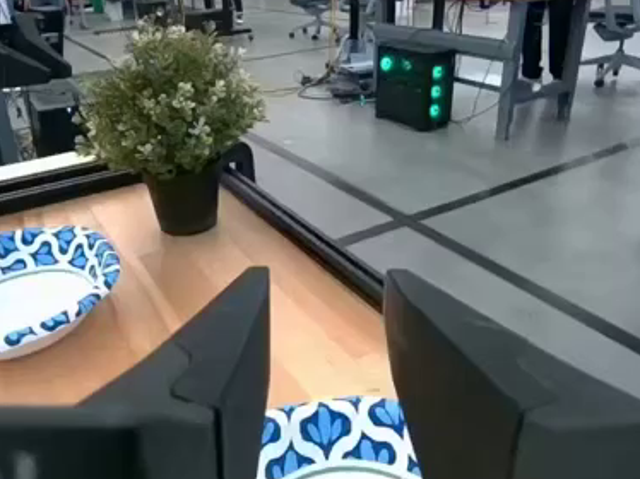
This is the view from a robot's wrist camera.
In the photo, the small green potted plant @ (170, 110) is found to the left of the gripper.
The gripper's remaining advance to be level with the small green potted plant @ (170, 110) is 41.3 cm.
